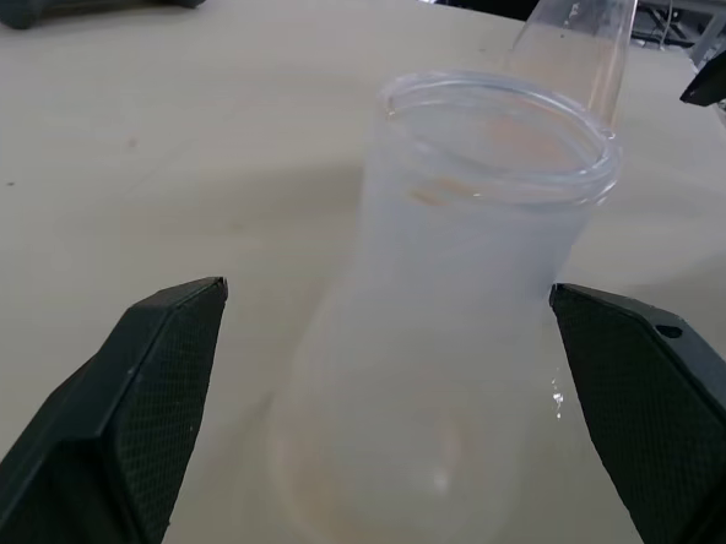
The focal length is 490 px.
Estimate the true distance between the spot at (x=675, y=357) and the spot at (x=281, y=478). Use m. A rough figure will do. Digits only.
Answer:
0.13
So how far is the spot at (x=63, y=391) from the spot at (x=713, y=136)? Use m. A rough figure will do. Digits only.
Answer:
0.54
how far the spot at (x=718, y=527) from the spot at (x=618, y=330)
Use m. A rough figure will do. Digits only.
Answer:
0.03
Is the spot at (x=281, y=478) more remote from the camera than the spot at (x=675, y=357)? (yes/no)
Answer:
yes
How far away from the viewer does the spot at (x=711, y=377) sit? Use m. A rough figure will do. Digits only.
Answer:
0.06
